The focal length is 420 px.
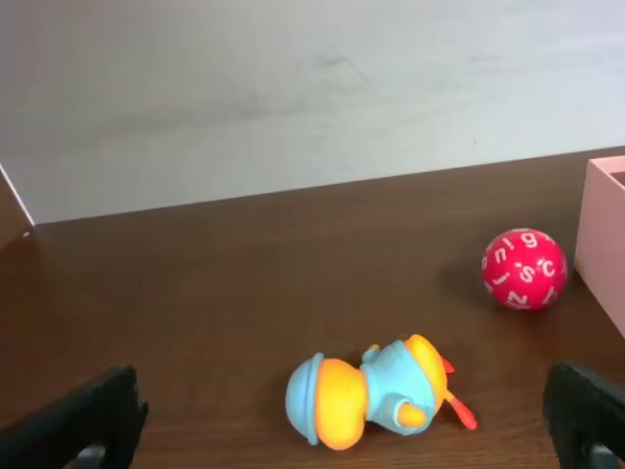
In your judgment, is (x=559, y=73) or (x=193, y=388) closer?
(x=193, y=388)

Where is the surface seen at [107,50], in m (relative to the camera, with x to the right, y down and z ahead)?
(-0.270, -0.244, 0.581)

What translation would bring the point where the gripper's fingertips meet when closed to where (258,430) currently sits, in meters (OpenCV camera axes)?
(-0.043, 0.099, 0.195)

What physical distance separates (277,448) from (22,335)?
323 millimetres

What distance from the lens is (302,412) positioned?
247 millimetres

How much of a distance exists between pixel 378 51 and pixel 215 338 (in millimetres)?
402

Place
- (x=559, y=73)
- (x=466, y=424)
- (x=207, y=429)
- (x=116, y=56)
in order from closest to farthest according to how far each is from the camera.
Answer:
1. (x=466, y=424)
2. (x=207, y=429)
3. (x=559, y=73)
4. (x=116, y=56)

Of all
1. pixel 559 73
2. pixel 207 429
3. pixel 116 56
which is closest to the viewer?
pixel 207 429

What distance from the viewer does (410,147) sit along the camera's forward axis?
1.952ft

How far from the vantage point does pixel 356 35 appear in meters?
0.535

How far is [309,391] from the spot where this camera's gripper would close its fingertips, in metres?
0.165

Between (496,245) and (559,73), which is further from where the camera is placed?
(559,73)

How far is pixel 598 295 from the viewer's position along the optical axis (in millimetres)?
314

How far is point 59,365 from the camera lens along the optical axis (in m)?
0.395

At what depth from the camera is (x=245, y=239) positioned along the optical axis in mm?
533

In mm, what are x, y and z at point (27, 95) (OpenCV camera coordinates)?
(-398, -195, 624)

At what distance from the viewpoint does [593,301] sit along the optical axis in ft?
1.060

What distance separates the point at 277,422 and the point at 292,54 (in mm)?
450

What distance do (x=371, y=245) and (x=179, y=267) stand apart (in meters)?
0.225

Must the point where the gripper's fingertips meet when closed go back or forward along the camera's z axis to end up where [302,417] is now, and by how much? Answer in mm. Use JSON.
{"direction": "forward", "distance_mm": 152}

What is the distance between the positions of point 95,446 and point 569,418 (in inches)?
3.66

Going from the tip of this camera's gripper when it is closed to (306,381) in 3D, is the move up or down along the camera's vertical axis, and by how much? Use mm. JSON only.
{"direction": "down", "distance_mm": 54}

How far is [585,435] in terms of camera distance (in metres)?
0.076

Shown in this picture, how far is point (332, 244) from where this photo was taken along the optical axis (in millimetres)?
483

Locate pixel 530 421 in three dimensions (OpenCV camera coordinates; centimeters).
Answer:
(13.6, 11.6, 25.0)

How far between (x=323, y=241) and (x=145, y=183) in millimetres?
330

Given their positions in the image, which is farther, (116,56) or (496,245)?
(116,56)
